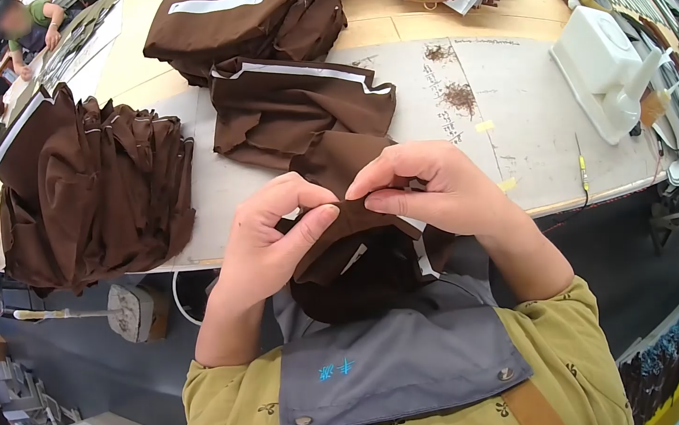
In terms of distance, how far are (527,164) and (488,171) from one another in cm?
8.5

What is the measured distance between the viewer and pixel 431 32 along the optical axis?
1.606 ft

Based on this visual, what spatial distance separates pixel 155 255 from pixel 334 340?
1.058ft

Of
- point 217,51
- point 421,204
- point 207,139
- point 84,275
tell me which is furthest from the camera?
point 207,139

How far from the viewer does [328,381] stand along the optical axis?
0.239m

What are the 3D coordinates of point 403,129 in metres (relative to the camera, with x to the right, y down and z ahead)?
(0.105, -0.133, 0.450)

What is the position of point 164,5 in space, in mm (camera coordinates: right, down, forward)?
(-347, -407, 391)

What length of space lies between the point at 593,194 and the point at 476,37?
1.290 feet

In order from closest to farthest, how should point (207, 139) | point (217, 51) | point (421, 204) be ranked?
1. point (421, 204)
2. point (217, 51)
3. point (207, 139)

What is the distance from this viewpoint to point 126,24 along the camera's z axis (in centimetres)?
62.8

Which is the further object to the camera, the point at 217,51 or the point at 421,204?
the point at 217,51

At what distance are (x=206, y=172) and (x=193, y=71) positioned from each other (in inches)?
7.44

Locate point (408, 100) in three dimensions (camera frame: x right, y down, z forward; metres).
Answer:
(0.119, -0.189, 0.460)

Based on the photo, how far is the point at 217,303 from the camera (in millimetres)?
246

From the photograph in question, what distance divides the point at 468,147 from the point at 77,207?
1.817 ft

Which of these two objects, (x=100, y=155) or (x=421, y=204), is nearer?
(x=421, y=204)

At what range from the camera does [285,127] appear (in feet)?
1.509

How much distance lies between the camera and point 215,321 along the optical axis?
25.8 cm

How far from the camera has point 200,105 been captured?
0.511 meters

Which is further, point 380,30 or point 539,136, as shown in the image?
point 380,30

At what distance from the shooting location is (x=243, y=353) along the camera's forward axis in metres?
0.311

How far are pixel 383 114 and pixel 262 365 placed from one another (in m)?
0.396

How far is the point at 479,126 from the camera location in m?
0.439
